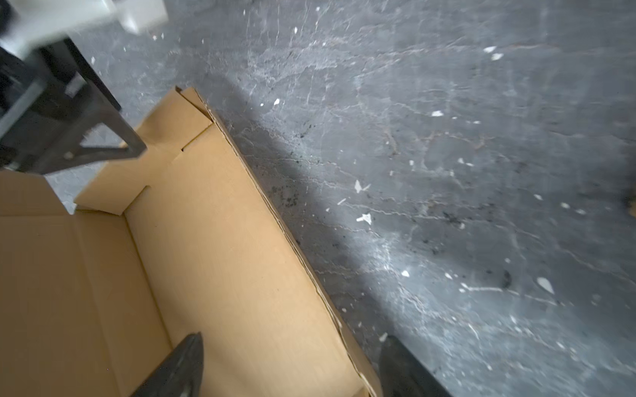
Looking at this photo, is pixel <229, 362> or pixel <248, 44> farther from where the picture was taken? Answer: Pixel <248, 44>.
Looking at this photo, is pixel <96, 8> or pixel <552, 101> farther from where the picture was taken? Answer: Pixel <552, 101>.
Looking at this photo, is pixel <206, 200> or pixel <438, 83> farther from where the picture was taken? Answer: Pixel <206, 200>.
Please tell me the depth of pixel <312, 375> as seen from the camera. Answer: ~19.8 cm.
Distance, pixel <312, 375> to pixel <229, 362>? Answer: ~7.6 cm.
